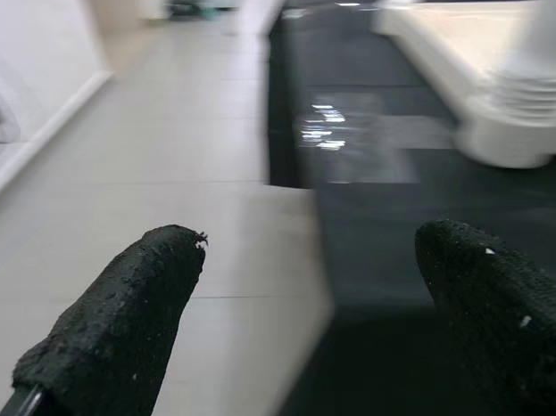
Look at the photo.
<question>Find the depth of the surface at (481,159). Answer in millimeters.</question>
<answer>I'd estimate 259 millimeters.</answer>
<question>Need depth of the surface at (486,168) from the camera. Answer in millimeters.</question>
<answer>Looks like 265 millimeters.</answer>
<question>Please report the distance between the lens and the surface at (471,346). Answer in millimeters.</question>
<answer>74 millimeters, roughly.</answer>
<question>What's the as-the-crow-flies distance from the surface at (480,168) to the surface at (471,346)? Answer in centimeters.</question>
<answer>roughly 22.7 centimeters</answer>
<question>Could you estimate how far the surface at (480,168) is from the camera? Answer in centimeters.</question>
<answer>It's 26.5 centimeters away.</answer>
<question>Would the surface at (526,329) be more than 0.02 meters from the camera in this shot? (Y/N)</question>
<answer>Y.</answer>
